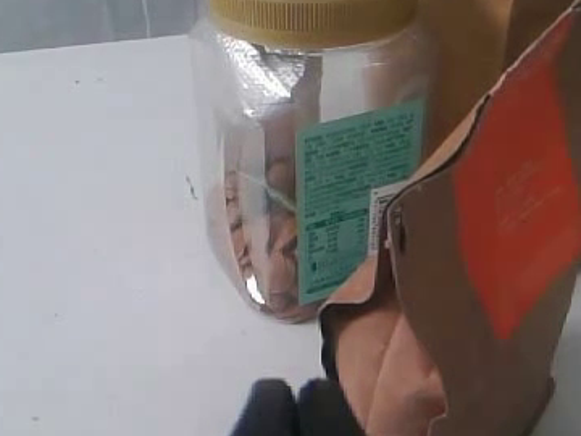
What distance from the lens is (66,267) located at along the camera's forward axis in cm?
42.9

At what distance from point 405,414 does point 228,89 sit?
0.537 feet

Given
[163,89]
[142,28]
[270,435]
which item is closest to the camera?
[270,435]

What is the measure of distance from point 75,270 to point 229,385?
0.123 m

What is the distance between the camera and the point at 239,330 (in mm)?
384

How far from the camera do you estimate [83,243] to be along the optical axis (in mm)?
447

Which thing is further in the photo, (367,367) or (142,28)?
(142,28)

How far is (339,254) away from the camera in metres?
0.369

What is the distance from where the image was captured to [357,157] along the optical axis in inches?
13.59

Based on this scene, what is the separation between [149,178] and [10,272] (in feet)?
0.378

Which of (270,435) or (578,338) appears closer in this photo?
(270,435)

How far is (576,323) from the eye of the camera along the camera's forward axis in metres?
0.391

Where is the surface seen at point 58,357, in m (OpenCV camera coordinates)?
(-0.108, 0.065, 0.369)

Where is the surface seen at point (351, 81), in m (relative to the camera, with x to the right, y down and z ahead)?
(0.025, -0.056, 0.326)

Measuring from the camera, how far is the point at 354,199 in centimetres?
35.6

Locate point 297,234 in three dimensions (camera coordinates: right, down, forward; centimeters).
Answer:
(0.3, 0.8, 35.5)

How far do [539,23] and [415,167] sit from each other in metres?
0.080

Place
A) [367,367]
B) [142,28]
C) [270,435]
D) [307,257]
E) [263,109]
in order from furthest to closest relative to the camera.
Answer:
[142,28]
[307,257]
[263,109]
[367,367]
[270,435]

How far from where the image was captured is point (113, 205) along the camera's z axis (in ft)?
1.574

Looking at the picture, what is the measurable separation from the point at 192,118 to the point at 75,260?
0.182m

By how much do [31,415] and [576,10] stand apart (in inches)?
10.39

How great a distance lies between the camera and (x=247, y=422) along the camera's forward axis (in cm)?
10.0

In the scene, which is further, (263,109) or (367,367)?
(263,109)
